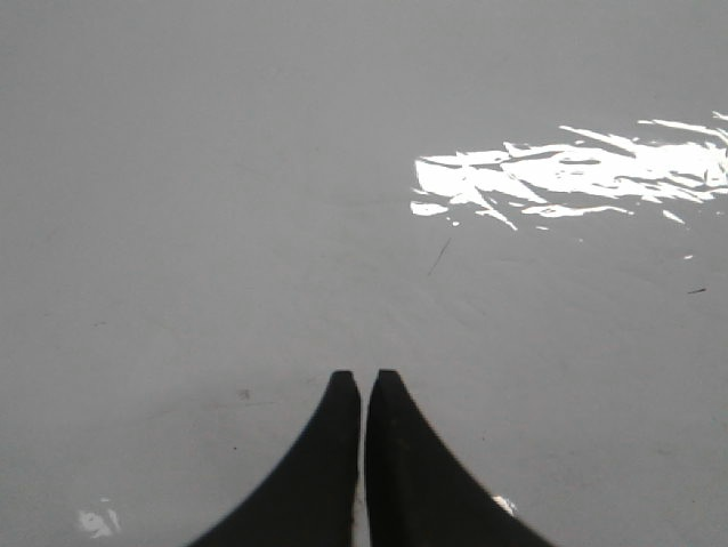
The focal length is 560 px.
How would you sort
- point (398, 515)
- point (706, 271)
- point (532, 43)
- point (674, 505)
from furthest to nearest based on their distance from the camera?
1. point (532, 43)
2. point (706, 271)
3. point (674, 505)
4. point (398, 515)

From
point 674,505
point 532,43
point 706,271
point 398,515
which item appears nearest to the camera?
point 398,515

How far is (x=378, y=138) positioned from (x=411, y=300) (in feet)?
0.228

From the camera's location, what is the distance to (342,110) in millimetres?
230

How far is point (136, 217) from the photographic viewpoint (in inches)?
8.54

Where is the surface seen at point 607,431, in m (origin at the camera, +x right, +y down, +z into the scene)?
(0.077, 0.050, 0.181)

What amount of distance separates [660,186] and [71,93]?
24.1cm

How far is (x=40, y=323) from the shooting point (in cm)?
20.5

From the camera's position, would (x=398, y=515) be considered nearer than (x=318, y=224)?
Yes

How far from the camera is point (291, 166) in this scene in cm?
22.2

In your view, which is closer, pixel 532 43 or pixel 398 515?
pixel 398 515

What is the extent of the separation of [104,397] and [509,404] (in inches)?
5.35

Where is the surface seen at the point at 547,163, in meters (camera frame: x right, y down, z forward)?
(0.072, -0.043, 0.220)

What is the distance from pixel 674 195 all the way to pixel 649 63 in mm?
61

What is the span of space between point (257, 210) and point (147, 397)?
77 mm

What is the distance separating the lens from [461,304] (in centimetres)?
19.9

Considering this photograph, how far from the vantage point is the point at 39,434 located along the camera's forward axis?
19.2 cm

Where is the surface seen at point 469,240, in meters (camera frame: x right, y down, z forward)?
(0.039, -0.012, 0.208)

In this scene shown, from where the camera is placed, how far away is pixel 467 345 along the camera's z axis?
194 mm

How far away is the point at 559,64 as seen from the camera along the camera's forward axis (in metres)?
0.234

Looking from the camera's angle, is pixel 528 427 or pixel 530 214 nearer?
pixel 528 427

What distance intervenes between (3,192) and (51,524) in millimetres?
128

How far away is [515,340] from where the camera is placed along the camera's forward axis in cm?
19.3
